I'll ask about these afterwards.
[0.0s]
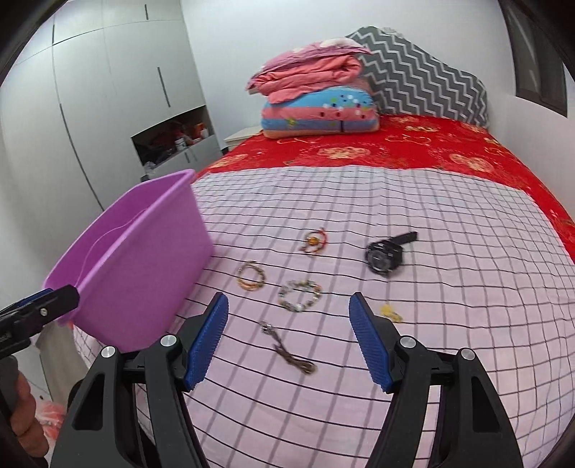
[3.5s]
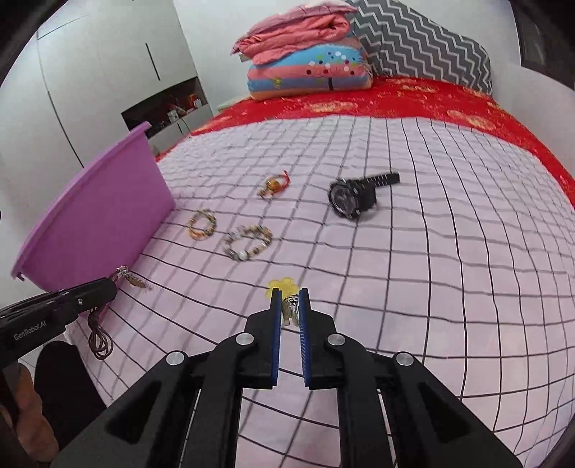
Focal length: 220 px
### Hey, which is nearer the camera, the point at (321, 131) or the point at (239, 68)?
point at (321, 131)

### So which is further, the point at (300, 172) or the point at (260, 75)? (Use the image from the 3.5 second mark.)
point at (260, 75)

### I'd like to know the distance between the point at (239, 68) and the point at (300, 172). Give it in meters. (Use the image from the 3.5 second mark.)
2.041

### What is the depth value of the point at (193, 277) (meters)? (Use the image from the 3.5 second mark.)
0.279

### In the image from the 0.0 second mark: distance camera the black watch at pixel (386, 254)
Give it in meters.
0.327

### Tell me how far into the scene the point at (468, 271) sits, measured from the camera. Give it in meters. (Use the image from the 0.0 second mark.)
0.298

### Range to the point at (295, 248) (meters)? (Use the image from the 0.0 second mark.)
0.439

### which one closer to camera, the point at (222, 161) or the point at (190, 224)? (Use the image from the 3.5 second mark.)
point at (190, 224)

